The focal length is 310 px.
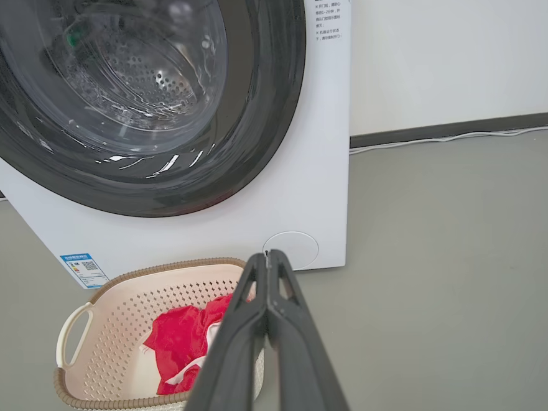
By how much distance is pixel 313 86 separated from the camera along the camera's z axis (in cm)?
39.9

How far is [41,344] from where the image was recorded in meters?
0.608

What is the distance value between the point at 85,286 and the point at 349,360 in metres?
0.590

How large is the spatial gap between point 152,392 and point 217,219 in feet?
1.004

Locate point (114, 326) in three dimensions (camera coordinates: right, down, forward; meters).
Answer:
(-0.275, 0.210, 0.508)

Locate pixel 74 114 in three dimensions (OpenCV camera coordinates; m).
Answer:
(-0.294, -0.135, 0.435)

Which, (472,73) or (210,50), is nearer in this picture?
(210,50)

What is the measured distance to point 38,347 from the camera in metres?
0.603

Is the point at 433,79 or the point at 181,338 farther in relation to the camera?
the point at 433,79

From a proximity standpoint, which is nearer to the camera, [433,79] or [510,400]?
[510,400]

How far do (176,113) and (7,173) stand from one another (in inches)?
12.16

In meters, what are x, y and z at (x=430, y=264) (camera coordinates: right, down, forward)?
(0.314, 0.119, 0.616)

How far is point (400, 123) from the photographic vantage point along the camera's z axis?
918 mm

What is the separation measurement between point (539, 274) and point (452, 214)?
197mm

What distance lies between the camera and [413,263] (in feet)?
2.042

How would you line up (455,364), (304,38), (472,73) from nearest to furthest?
(304,38), (455,364), (472,73)

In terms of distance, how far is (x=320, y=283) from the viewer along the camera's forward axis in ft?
2.026

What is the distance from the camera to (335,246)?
58.8 centimetres

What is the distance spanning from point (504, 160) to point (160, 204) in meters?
0.896

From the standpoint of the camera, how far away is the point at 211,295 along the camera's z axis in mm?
555

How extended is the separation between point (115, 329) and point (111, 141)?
32.0 centimetres

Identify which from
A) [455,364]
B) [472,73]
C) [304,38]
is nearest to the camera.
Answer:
[304,38]

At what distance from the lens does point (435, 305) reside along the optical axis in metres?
0.548
